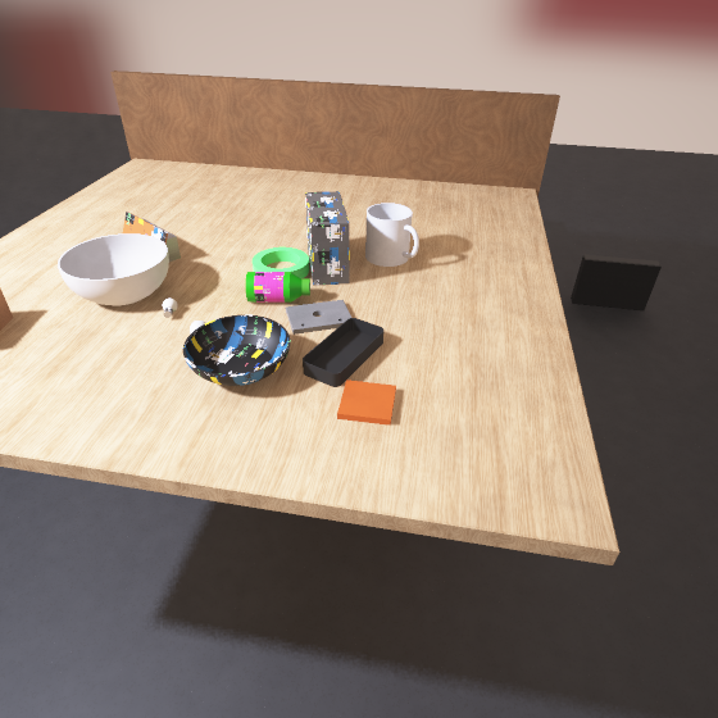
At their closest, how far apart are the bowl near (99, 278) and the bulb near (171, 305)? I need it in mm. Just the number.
32
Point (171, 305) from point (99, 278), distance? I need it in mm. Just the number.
192
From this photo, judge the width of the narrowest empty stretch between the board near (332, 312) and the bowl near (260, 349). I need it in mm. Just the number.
47
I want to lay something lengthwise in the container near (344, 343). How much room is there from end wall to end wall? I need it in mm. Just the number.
140
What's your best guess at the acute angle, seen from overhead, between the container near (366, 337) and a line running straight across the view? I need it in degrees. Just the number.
58
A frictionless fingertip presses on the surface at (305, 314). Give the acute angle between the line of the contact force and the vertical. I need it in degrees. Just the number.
0
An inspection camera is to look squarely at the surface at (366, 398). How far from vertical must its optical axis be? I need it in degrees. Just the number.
0
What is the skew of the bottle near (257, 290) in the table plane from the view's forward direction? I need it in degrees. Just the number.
88
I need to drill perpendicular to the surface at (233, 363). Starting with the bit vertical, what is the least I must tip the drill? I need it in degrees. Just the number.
0
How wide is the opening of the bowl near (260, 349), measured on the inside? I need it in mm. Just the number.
148
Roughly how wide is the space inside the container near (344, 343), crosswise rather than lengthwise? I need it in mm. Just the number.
64
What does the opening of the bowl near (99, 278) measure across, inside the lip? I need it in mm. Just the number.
174
